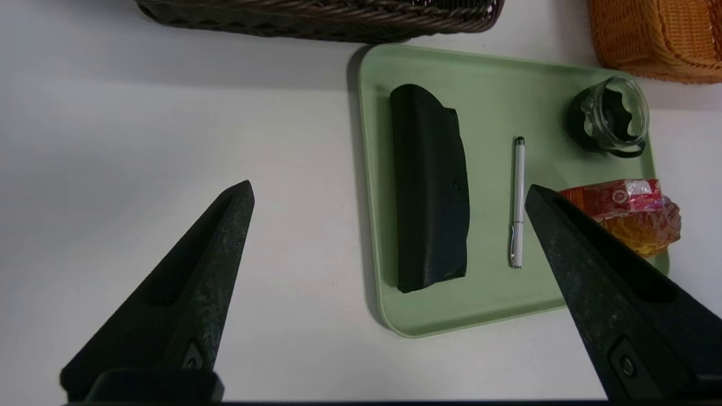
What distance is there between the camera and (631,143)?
1.280 ft

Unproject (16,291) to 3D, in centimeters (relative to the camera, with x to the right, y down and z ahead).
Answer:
(-22.6, 5.8, 23.7)

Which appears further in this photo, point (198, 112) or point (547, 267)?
point (547, 267)

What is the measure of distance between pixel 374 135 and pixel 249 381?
0.749ft

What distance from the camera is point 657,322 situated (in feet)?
0.23

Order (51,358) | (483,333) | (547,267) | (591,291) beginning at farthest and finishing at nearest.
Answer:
1. (547,267)
2. (483,333)
3. (51,358)
4. (591,291)

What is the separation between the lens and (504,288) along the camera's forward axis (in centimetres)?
36.4

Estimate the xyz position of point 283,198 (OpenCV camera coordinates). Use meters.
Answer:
(-0.064, -0.003, 0.304)

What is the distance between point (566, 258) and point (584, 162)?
1.275 ft

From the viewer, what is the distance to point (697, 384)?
0.205 ft

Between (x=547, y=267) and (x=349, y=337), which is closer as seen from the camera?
(x=349, y=337)

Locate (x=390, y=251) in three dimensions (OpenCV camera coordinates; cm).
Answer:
(2.6, 4.3, 32.9)

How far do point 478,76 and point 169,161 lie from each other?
309 mm

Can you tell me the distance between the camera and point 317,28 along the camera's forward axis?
29.2cm

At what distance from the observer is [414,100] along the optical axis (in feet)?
1.03

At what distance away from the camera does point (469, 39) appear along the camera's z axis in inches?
15.54

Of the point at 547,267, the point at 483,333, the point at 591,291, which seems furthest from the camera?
the point at 547,267

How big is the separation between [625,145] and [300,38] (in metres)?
0.35

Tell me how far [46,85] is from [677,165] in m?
0.69

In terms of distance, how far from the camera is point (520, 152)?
38.7 cm

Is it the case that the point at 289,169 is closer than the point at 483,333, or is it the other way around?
the point at 289,169

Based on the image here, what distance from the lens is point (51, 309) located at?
9.52 inches

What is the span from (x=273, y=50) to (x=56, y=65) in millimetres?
158
